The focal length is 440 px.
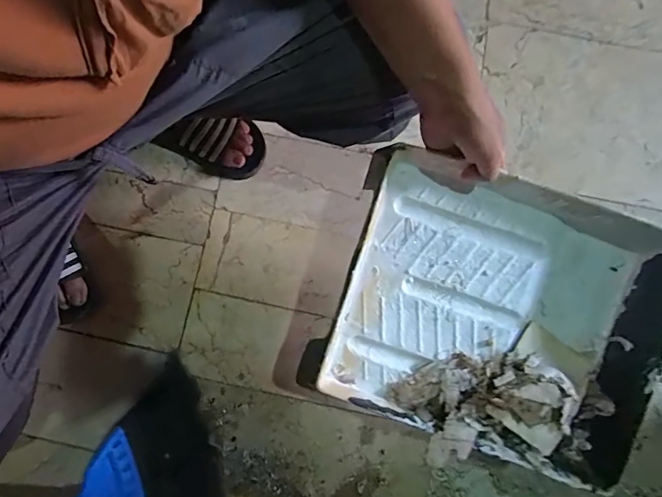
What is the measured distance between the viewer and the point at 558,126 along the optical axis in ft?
2.625

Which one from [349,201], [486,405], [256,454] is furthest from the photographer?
[349,201]

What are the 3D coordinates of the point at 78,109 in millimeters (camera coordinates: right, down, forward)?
(-185, -101, 307)

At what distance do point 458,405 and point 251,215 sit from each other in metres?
0.415

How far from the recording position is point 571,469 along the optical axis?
20.52 inches

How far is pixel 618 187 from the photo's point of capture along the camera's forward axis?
763 millimetres

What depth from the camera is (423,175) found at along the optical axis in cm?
53.6

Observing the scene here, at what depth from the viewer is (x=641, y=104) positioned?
0.858 m

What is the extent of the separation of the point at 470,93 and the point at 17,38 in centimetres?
36.9

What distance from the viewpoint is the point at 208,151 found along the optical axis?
27.28 inches

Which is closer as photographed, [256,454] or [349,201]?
[256,454]

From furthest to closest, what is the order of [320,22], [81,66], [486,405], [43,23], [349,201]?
[349,201] > [486,405] > [320,22] > [81,66] > [43,23]

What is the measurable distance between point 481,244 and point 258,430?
1.334 feet

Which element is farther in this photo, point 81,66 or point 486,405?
point 486,405

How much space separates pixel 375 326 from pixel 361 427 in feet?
0.741

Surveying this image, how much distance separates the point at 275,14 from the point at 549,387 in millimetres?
480

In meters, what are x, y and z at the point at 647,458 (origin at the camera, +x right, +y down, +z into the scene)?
(0.477, 0.322, 0.705)

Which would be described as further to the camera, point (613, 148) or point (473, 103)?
point (613, 148)

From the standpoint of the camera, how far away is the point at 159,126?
0.394 m

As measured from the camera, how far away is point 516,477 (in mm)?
669

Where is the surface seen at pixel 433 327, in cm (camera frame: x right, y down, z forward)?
(11.8, 9.4, 52.3)

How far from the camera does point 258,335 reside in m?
0.667

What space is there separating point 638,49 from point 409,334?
763mm
